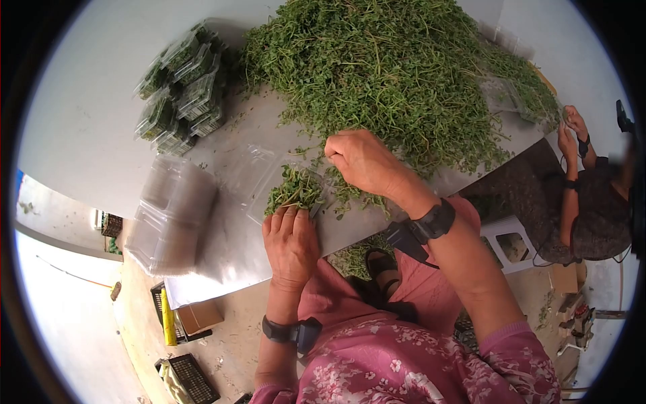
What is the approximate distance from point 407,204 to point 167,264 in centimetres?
43.2

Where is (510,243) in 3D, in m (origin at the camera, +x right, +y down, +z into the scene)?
(1.170, 0.227, 0.948)

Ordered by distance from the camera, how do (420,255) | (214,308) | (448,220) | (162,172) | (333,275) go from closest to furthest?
(448,220), (420,255), (162,172), (333,275), (214,308)

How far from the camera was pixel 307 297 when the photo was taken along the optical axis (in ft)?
1.537

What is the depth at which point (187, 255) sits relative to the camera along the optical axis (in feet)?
1.152

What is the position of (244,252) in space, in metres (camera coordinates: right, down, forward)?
(-0.170, 0.088, 0.378)

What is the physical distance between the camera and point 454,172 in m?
0.345

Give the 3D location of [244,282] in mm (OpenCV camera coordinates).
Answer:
(-168, 144, 360)

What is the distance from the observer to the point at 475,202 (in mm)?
1053

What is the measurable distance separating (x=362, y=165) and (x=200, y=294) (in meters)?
0.432

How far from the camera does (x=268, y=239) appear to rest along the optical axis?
12.31 inches

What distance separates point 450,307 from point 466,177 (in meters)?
0.252

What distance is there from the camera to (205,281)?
1.222ft

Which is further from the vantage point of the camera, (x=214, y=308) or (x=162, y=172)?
(x=214, y=308)

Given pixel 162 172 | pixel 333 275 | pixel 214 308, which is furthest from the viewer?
pixel 214 308

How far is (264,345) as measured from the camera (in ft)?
0.936

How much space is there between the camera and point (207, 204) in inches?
16.31

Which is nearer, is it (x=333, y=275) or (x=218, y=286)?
(x=218, y=286)

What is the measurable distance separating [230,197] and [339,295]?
1.140 ft

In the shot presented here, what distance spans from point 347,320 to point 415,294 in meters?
0.154

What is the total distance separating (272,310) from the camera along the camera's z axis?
11.75 inches

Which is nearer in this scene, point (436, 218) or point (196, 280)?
point (436, 218)

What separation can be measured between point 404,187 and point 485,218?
1096 millimetres
